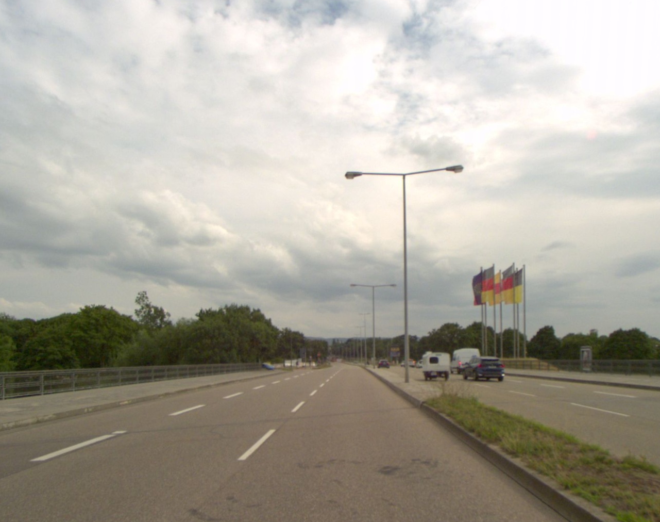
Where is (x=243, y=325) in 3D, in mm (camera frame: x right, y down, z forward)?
(-11034, 8281, 60052)

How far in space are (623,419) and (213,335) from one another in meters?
50.6

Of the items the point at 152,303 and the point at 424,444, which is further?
the point at 152,303

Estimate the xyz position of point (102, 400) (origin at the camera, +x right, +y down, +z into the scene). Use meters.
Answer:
(-9.34, 5.65, 18.70)

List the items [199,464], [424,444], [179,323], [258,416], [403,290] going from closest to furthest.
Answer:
1. [199,464]
2. [424,444]
3. [258,416]
4. [403,290]
5. [179,323]

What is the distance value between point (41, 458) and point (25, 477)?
1452mm

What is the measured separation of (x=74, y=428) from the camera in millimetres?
12018

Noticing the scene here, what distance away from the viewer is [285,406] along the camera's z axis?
1552cm

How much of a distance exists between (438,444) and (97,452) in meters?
6.60

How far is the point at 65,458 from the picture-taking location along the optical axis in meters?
8.18

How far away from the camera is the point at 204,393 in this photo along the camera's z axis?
23.4 m

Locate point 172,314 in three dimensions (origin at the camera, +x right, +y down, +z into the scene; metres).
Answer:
(-25.03, 8.53, 74.92)

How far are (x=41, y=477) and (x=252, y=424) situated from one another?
534 cm

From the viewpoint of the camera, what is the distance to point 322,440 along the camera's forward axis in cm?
883

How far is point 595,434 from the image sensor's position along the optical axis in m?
9.23

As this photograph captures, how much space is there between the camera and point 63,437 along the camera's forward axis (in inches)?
421

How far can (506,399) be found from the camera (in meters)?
16.9

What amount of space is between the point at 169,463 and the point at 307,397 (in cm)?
1154

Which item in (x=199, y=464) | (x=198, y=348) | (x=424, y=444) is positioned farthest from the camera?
(x=198, y=348)

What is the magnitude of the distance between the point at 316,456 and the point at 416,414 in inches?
225

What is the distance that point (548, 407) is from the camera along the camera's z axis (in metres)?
14.4

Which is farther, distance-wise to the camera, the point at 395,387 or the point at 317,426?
the point at 395,387

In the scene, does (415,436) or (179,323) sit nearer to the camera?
(415,436)
